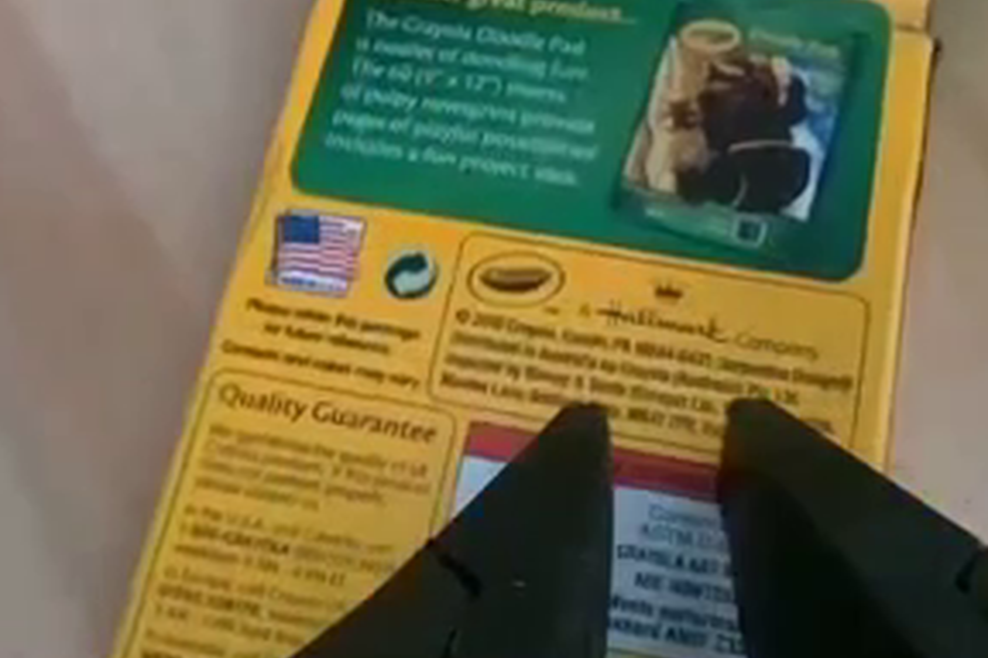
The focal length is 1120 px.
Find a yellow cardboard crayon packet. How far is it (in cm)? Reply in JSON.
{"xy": [581, 214], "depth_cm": 12.4}
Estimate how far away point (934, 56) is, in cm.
12.8
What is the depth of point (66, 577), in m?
0.119
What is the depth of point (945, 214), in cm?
12.6
